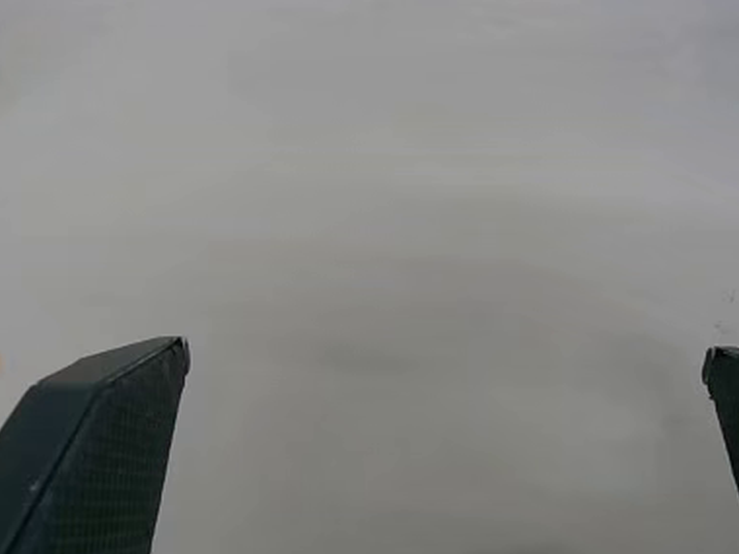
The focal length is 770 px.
Q: Give the depth of the point at (714,393) relative to the camera.
Options: 9.6 centimeters | 6.0 centimeters | 3.8 centimeters | 2.4 centimeters
A: 9.6 centimeters
Q: Give the depth of the point at (34,451) relative to the camera.
Options: 3.9 centimeters | 6.7 centimeters | 11.2 centimeters | 2.3 centimeters
A: 6.7 centimeters
Q: Give the depth of the point at (139,508) relative to the camera.
Options: 4.4 centimeters | 8.0 centimeters | 14.5 centimeters
A: 8.0 centimeters
Q: Give the depth of the point at (84,514) relative to the camera.
Options: 6.8 centimeters | 11.7 centimeters
A: 6.8 centimeters
Q: what is distance between the point at (714,393) and the point at (84,514)
Options: 38.8 centimeters | 22.4 centimeters | 13.0 centimeters | 7.5 centimeters
A: 7.5 centimeters
